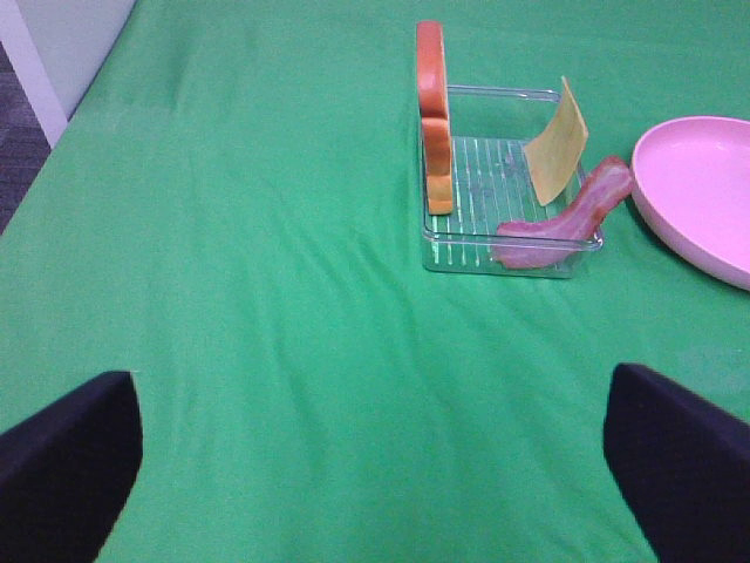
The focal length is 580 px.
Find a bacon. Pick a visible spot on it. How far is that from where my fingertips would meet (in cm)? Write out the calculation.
Where the fingertips would meet: pixel (372, 407), depth ≈ 12.1 cm
Bacon: pixel (607, 184), depth ≈ 43.0 cm
Ahead = object depth − fingertip depth = 43.0 − 12.1 = 30.9 cm
Right of the fingertips ≈ 17.4 cm
Down from the fingertips ≈ -8.4 cm
Distance = √(ahead² + right² + down²) = √(30.9² + 17.4² + (-8.4)²) = 36.4 cm
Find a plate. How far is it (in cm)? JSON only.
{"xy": [691, 161], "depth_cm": 56.0}
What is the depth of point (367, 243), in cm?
48.0
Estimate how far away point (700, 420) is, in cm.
9.3
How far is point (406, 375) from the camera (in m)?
0.402
